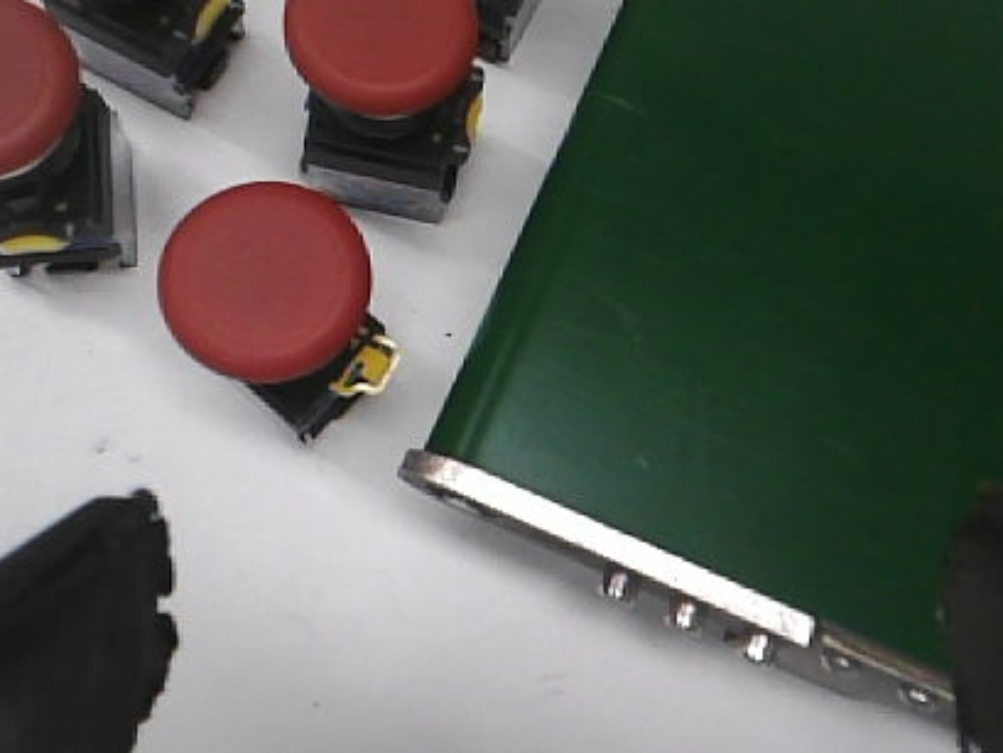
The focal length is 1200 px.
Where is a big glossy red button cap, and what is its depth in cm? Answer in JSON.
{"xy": [266, 278], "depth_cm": 22.1}
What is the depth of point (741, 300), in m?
0.237
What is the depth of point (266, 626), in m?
0.276
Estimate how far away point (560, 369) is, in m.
0.228
